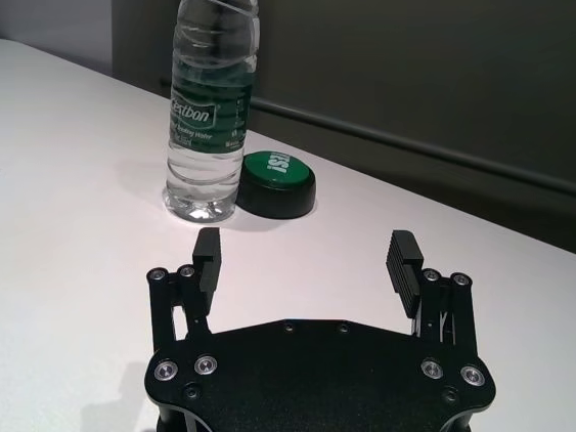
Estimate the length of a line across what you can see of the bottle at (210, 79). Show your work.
True size ≈ 5.9 cm
Edge pixels: (172, 76), (252, 84)
Size in the image = sqrt((252 - 172)^2 + (84 - 76)^2) = 80 px
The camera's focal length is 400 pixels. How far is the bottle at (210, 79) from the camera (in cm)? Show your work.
Distance from the camera = focal length * true size / size in the image = 400 * 5.9 / 80 = 29.5 cm
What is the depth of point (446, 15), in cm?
81.7
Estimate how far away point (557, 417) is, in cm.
24.5
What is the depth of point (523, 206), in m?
0.915
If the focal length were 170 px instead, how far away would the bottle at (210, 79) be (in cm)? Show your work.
Distance from the camera = focal length * true size / size in the image = 170 * 5.9 / 80 = 12.5 cm
